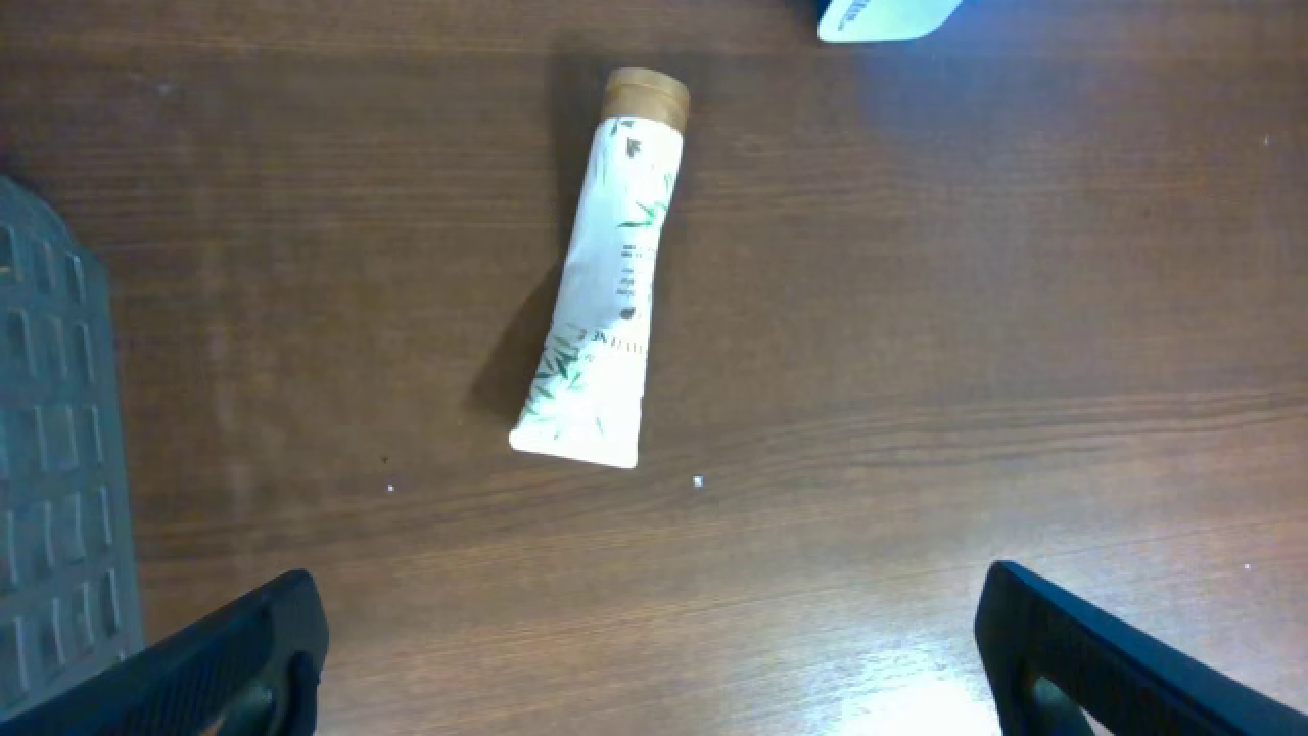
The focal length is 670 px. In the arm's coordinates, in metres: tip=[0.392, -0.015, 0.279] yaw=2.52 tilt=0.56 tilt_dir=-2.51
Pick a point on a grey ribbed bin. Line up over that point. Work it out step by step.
Grey ribbed bin: pixel (70, 606)
Going straight down, the gripper lands at: (554, 465)
Gap right in the picture: about -0.189 m
Gap up in the picture: about -0.048 m
Picture right, in the arm's axes = (cos(yaw), sin(yaw)) = (cos(2.52), sin(2.52)) = (-0.813, 0.582)
Picture up, in the arm's axes = (-sin(yaw), cos(yaw)) = (-0.582, -0.813)
Move = gap right * picture right + gap up * picture up = -0.189 * (-0.813, 0.582) + (-0.048) * (-0.582, -0.813) = (0.182, -0.071) m
Target = tip + move = (0.392, -0.015) + (0.182, -0.071) = (0.574, -0.086) m
Distance to move = sqrt(0.182^2 + (-0.071)^2) = 0.195 m
Lined up before the move (within 0.02 m)? 0.195 >= 0.02, so no
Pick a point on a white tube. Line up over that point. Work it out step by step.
White tube: pixel (579, 422)
Going straight down, the gripper lands at: (554, 465)
Gap right in the picture: about 0.012 m
Gap up in the picture: about 0.025 m
Picture right, in the arm's axes = (cos(yaw), sin(yaw)) = (cos(2.52), sin(2.52)) = (-0.813, 0.582)
Picture up, in the arm's axes = (-sin(yaw), cos(yaw)) = (-0.582, -0.813)
Move = gap right * picture right + gap up * picture up = 0.012 * (-0.813, 0.582) + 0.025 * (-0.582, -0.813) = (-0.024, -0.013) m
Target = tip + move = (0.392, -0.015) + (-0.024, -0.013) = (0.368, -0.028) m
Distance to move = sqrt((-0.024)^2 + (-0.013)^2) = 0.027 m
Lined up before the move (within 0.02 m)? 0.027 >= 0.02, so no
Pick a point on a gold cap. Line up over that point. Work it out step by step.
Gold cap: pixel (642, 93)
Going straight down, the gripper lands at: (554, 465)
Gap right in the picture: about 0.039 m
Gap up in the picture: about 0.198 m
Picture right, in the arm's axes = (cos(yaw), sin(yaw)) = (cos(2.52), sin(2.52)) = (-0.813, 0.582)
Picture up, in the arm's axes = (-sin(yaw), cos(yaw)) = (-0.582, -0.813)
Move = gap right * picture right + gap up * picture up = 0.039 * (-0.813, 0.582) + 0.198 * (-0.582, -0.813) = (-0.147, -0.138) m
Target = tip + move = (0.392, -0.015) + (-0.147, -0.138) = (0.245, -0.153) m
Distance to move = sqrt((-0.147)^2 + (-0.138)^2) = 0.202 m
Lined up before the move (within 0.02 m)? 0.202 >= 0.02, so no
